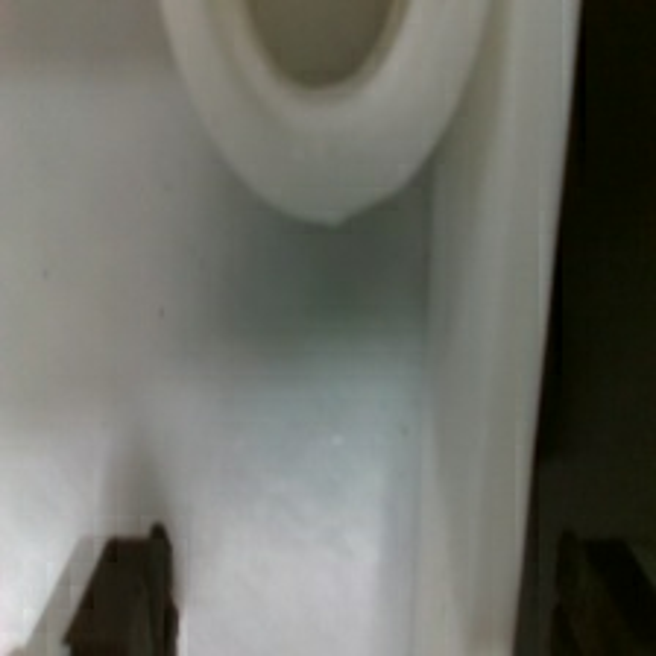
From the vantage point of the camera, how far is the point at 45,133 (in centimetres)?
7.5

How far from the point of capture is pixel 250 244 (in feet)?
0.270

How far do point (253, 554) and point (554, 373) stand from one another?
0.061 metres

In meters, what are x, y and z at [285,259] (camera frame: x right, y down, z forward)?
(-0.009, -0.006, 0.083)

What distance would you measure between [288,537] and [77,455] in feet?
0.134

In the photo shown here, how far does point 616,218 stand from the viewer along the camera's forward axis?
0.077 metres

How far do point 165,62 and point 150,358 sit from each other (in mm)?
30

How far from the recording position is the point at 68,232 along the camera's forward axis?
7.9 centimetres

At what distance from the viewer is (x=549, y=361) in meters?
0.081

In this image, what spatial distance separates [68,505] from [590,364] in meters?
0.097

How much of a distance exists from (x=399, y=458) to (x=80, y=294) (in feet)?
0.203

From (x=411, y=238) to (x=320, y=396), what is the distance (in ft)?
0.079

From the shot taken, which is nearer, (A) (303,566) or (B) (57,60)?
(B) (57,60)

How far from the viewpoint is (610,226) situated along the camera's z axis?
0.077 m

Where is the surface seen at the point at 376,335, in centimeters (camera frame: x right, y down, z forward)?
(0.8, 0.1, 8.8)

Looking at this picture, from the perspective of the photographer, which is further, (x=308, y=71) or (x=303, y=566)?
(x=303, y=566)

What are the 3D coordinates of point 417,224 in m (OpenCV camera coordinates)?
(0.015, -0.010, 0.083)

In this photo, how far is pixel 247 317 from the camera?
0.279 ft

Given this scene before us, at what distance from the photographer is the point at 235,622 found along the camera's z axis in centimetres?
9.6

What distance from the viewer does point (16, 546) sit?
8.8cm
